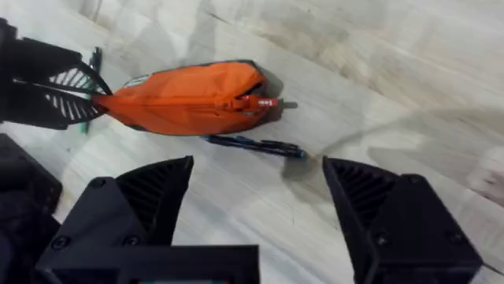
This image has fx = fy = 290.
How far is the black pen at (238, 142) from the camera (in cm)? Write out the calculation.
True size ≈ 14.6 cm
Opposite edges: (201, 136), (306, 153)
Apparent size = √((306 − 201)² + (153 − 136)²) = 106 px
Depth = focal length × true size / apparent size = 290 × 14.6 / 106 = 39.9 cm
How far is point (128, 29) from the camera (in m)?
0.446
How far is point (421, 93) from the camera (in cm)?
30.1
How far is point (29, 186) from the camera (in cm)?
53.9
